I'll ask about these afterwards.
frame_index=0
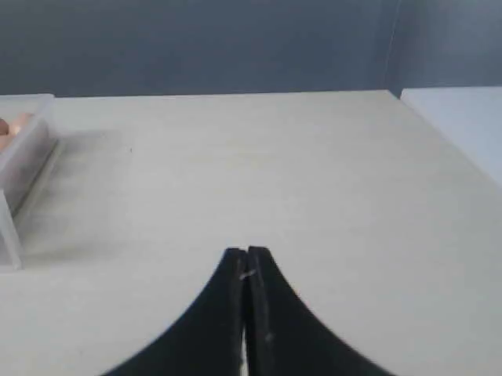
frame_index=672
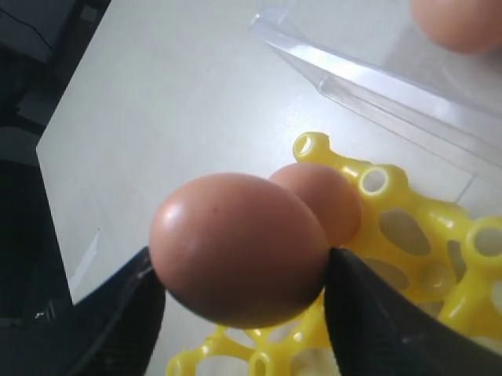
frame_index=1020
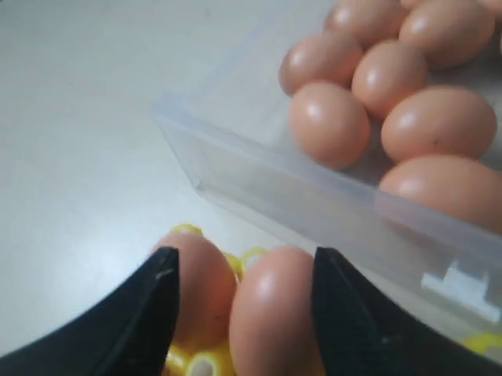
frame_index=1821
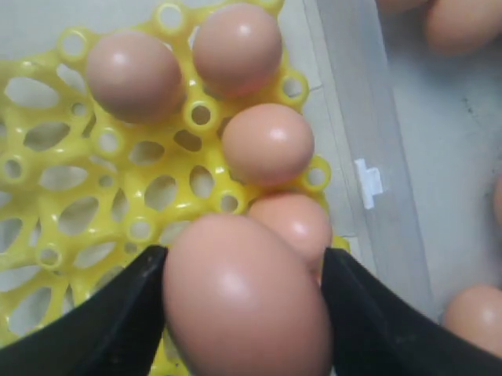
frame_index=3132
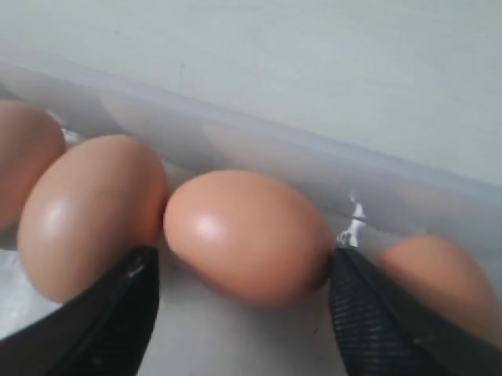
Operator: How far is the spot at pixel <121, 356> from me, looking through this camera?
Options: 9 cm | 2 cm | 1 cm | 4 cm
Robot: 9 cm
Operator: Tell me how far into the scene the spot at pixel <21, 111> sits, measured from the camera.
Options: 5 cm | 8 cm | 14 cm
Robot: 14 cm
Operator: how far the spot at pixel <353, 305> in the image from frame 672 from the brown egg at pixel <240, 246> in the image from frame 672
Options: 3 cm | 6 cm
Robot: 3 cm
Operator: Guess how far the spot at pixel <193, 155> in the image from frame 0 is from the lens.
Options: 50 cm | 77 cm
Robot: 50 cm
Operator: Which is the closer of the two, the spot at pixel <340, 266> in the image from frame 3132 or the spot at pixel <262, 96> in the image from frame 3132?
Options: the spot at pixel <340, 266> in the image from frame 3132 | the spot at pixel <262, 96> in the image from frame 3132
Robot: the spot at pixel <340, 266> in the image from frame 3132
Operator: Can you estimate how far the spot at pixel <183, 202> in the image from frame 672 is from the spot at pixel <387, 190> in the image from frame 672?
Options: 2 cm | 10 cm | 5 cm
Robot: 10 cm
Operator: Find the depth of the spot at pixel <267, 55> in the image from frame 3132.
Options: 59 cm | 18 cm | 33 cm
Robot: 18 cm
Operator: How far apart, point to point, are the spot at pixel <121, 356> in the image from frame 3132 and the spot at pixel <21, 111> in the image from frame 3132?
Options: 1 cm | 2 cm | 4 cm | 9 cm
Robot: 9 cm
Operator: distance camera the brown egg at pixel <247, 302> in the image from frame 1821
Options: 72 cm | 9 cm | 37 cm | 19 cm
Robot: 9 cm
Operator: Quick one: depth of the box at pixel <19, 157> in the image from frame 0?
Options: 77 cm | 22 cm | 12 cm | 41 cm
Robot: 41 cm
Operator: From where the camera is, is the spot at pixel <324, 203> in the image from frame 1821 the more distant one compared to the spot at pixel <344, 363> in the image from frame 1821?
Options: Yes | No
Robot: Yes
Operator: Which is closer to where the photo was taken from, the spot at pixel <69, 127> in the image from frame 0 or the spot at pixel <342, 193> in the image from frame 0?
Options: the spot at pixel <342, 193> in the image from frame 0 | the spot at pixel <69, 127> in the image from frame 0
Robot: the spot at pixel <342, 193> in the image from frame 0
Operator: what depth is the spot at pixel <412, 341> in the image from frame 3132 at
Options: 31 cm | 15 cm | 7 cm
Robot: 7 cm
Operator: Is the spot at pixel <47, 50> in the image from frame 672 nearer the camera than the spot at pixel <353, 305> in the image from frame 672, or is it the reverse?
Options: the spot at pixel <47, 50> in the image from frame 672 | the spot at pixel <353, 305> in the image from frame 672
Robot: the spot at pixel <353, 305> in the image from frame 672
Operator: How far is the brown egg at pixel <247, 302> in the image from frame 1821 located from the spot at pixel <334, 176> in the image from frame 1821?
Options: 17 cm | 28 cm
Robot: 17 cm
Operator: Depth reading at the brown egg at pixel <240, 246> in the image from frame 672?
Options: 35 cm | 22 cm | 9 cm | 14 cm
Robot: 9 cm
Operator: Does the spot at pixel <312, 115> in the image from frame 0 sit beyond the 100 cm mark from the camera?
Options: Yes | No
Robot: No
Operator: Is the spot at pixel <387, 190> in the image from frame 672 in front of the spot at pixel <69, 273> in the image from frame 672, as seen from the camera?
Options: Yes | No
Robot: Yes
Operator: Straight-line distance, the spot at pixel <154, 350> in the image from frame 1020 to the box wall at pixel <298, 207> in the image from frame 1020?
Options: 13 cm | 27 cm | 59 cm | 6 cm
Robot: 13 cm
